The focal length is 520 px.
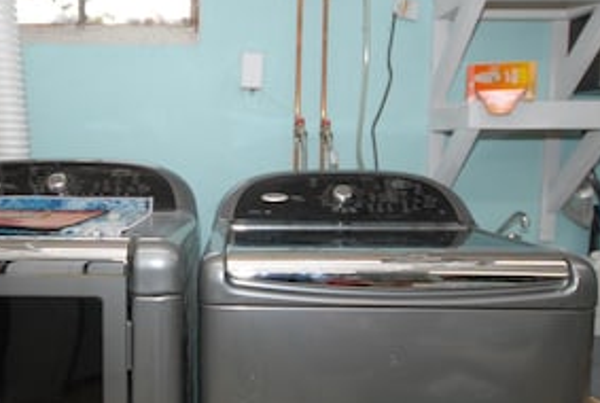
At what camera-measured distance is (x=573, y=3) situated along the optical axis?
1647mm

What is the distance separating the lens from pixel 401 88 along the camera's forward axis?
1.76 metres

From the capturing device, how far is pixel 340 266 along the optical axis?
34.7 inches

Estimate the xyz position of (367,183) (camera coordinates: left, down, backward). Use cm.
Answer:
(-15, -5, -138)

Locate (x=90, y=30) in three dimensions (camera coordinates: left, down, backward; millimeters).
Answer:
(678, -545, -1557)

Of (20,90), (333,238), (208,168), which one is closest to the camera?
(333,238)

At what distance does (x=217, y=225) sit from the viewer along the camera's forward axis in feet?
3.99

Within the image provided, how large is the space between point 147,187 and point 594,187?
141 centimetres

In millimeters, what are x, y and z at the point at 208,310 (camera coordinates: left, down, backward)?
(159, 181, -845)

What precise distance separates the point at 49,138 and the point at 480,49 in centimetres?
142

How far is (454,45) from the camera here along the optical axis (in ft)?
5.21

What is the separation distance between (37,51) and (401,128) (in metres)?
1.19

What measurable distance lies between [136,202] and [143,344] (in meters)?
0.48

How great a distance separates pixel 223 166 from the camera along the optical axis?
1670 mm

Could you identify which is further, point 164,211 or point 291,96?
point 291,96

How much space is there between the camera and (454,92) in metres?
1.84

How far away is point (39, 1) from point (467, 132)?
1373 millimetres

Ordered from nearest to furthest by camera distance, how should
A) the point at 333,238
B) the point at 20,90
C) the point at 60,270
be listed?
the point at 60,270
the point at 333,238
the point at 20,90

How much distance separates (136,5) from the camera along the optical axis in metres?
1.63

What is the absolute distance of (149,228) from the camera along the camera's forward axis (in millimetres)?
976

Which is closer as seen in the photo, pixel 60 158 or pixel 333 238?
pixel 333 238

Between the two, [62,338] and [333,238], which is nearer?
[62,338]

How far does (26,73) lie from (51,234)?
37.5 inches
